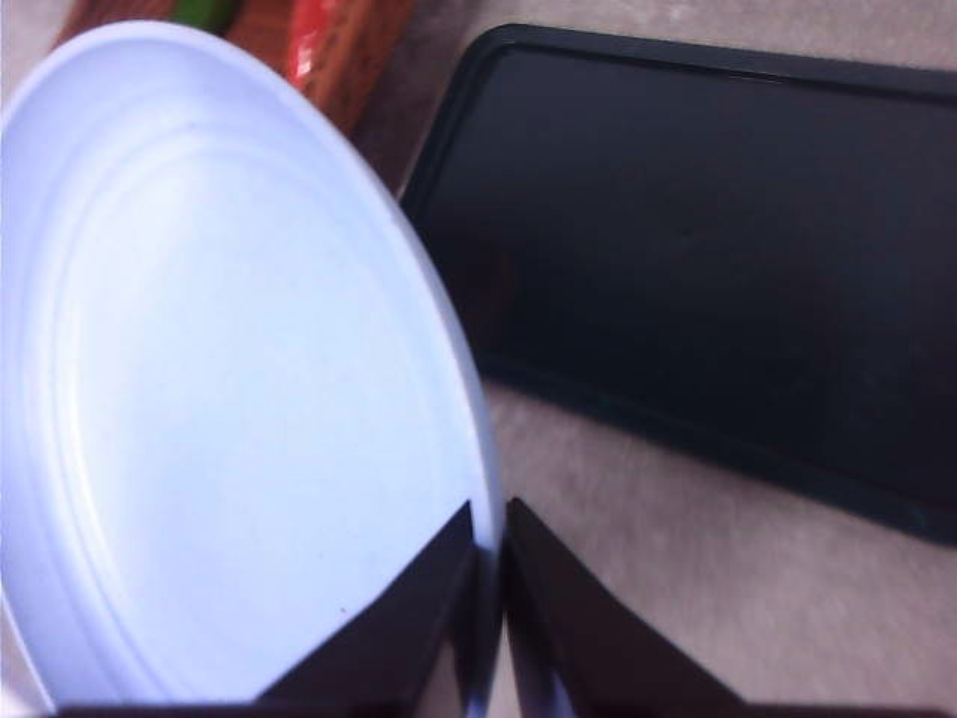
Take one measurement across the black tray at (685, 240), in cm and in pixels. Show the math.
True size ≈ 16.8 cm
Edges: (671, 442), (715, 48)
Apparent size = √((715 − 671)² + (442 − 48)²) = 396 px
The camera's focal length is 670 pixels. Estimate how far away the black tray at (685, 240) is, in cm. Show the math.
Distance from the camera = focal length × true size / apparent size = 670 × 16.8 / 396 = 28.4 cm
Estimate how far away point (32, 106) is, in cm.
16.4
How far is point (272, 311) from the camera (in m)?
0.157
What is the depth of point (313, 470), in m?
0.155
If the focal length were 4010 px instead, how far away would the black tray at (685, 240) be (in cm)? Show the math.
Distance from the camera = focal length × true size / apparent size = 4010 × 16.8 / 396 = 170.1 cm
